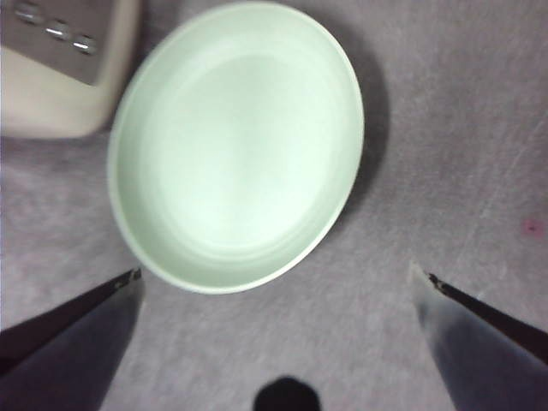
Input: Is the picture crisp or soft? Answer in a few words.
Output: Soft and slightly blurry
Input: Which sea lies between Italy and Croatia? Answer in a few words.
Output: The Adriatic Sea
Input: From the camera, how far is the point at 526,260?
Output: Approximately 20.4 centimeters.
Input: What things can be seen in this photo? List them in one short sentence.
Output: There is a pale green plate, part of a beige object with silver buttons, two dark gripper fingers and a rounded black shape on a grey surface.
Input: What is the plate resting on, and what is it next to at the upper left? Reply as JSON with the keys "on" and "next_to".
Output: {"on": "grey mottled surface", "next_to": "beige object with a grey panel and round silver buttons"}
Input: distance between the point at 108,69 and the plate at pixel 235,145?
Output: Approximately 12.5 centimeters.
Input: Camera distance of the plate at pixel 235,145?
Output: Around 26.9 centimeters.
